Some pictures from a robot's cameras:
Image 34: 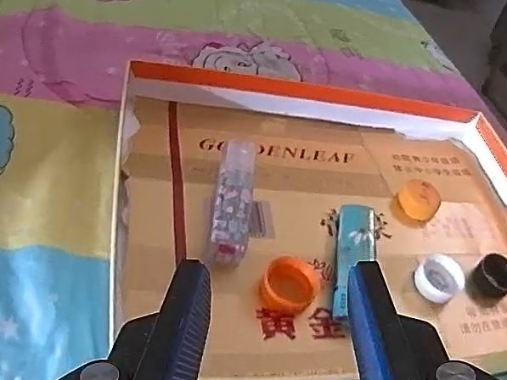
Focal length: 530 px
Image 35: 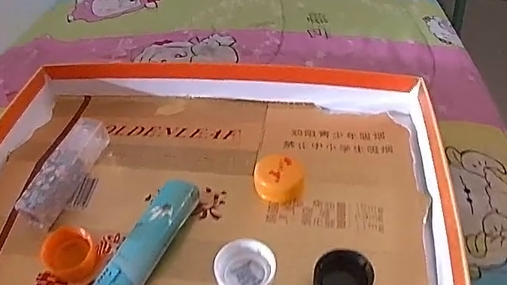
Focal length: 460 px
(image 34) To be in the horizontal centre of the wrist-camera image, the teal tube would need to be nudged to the left.
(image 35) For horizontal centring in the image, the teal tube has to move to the right.
